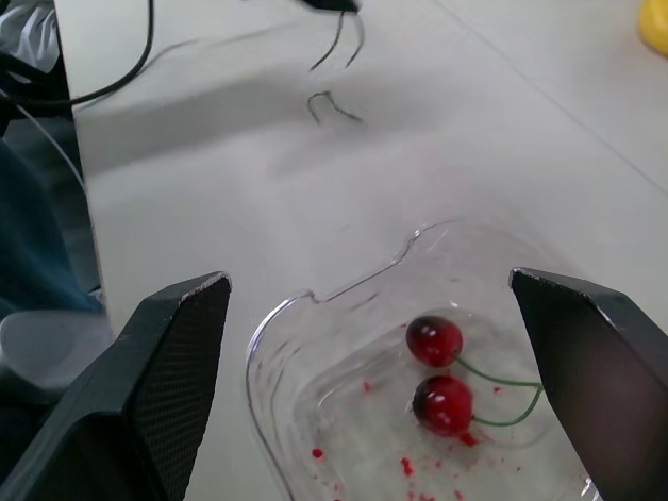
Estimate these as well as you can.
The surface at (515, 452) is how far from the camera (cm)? approximately 21.0 centimeters
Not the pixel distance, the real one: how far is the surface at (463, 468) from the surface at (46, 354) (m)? approximately 0.375 meters
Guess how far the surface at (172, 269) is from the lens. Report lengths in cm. approximately 28.0 centimeters
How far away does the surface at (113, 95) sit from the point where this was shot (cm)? approximately 38.6 centimeters
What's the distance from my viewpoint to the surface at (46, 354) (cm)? approximately 38.4 centimeters
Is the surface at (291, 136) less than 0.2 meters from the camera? no
